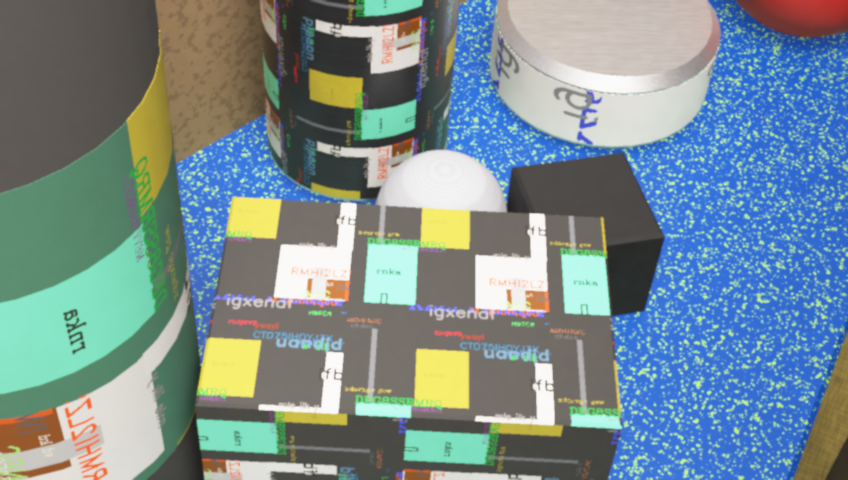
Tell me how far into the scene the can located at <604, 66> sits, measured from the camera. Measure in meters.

About 0.464 meters

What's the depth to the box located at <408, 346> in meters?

About 0.341 meters

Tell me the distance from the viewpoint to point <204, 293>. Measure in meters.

About 0.429 meters

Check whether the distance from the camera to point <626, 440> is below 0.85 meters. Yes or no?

Yes

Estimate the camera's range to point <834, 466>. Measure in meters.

About 1.296 meters

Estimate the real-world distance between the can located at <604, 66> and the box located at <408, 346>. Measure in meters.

About 0.168 meters

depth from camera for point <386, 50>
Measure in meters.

About 0.408 meters

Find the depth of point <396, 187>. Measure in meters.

About 0.414 meters

